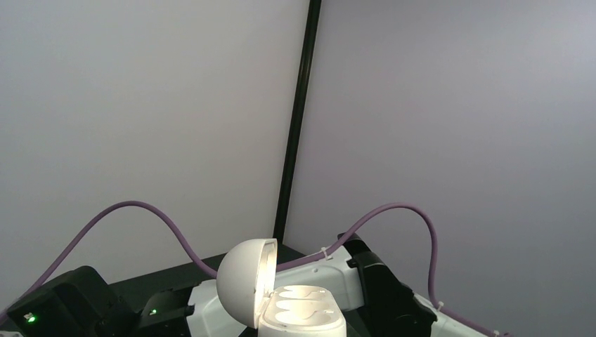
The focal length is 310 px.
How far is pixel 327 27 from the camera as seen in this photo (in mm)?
978

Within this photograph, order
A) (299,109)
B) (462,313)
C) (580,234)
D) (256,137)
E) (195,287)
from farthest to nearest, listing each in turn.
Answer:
(299,109) > (256,137) > (462,313) > (580,234) > (195,287)

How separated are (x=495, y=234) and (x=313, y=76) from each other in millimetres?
692

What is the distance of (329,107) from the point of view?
38.67 inches

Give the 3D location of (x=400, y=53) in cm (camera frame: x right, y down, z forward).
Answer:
(27.4, -32.3, 83.8)

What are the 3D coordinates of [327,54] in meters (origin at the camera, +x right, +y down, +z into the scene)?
(0.088, -0.375, 0.982)

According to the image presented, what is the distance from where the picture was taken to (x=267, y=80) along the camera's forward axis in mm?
928

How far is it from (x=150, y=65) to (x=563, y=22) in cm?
87.7

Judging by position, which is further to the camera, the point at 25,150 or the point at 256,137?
the point at 256,137

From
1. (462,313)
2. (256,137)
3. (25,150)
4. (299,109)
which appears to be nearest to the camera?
(25,150)

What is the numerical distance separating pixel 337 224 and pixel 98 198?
645 mm

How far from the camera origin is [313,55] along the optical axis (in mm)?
1017

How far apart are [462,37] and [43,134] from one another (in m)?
0.92

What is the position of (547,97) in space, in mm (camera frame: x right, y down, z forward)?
(532, -159, 650)

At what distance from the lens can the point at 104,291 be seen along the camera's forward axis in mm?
311

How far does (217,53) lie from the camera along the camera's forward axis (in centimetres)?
77.7

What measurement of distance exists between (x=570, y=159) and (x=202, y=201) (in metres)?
0.87

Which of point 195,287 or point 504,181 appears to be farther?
point 504,181

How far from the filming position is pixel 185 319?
0.28 meters

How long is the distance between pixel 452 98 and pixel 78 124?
83.3 centimetres

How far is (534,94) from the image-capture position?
66.3 cm

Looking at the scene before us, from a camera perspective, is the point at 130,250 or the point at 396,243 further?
the point at 396,243

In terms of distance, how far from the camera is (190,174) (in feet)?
2.60
